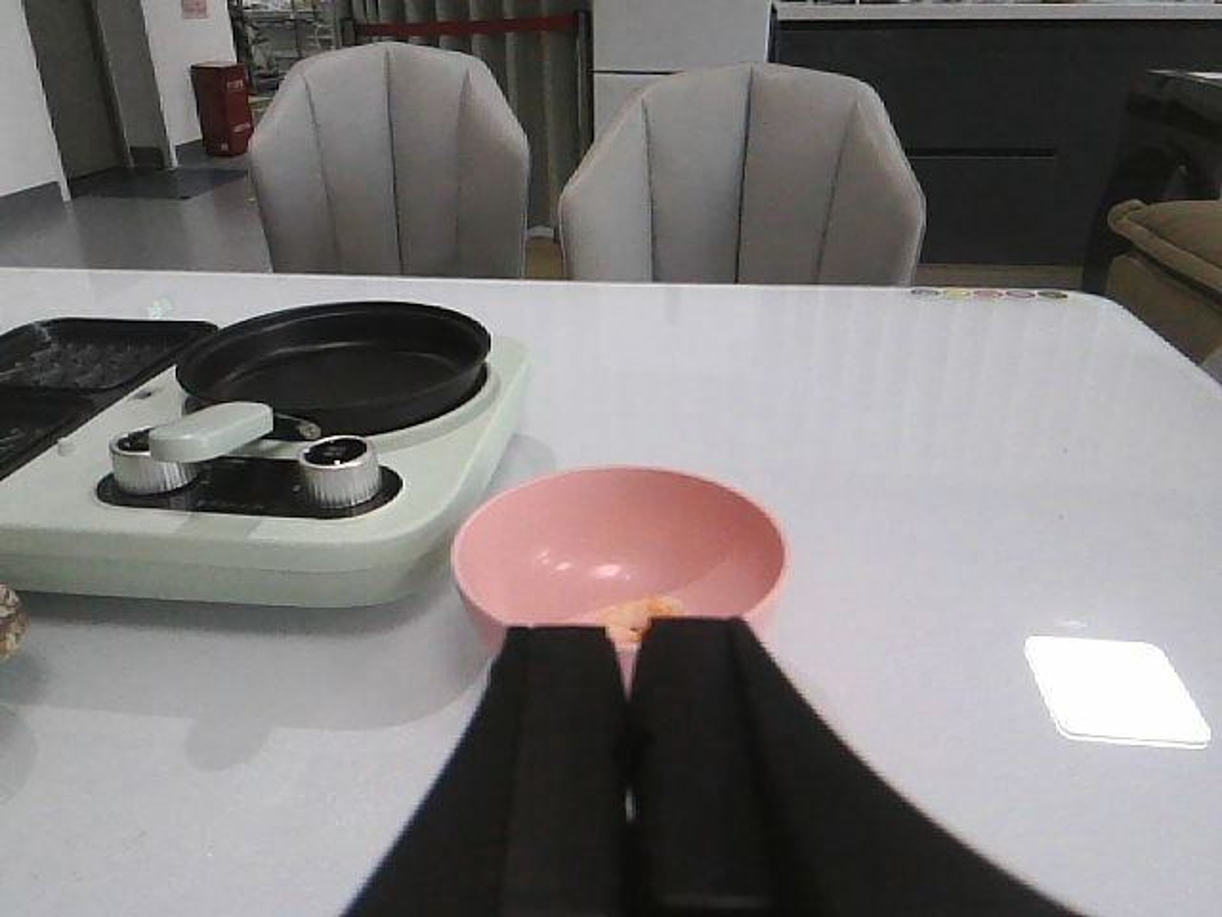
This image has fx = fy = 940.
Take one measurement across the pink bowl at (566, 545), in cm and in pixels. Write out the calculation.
Real size ≈ 13.1 cm
Edge pixels: (453, 563), (783, 542)
Apparent size = sqrt((783 - 453)^2 + (563 - 542)^2) = 331 px
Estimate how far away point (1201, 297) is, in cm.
133.2
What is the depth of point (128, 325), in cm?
62.2
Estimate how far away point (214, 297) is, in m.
0.87
